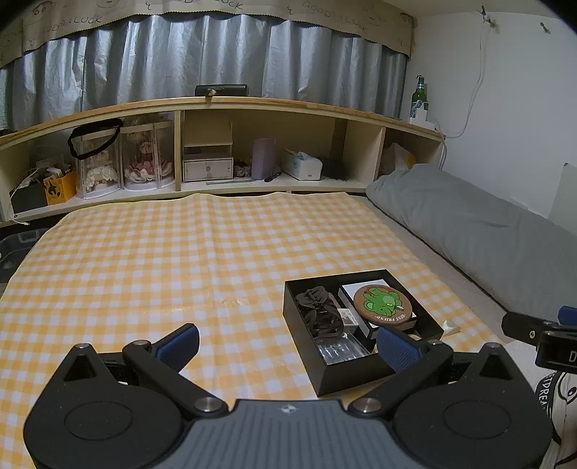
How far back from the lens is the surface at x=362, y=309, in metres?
0.387 m
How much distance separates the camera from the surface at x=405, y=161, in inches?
40.7 in
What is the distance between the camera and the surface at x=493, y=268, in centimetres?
52.0 cm
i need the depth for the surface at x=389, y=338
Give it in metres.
0.118 m
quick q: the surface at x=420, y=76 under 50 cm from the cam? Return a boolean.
false
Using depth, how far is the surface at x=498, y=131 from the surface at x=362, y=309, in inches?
35.6 in
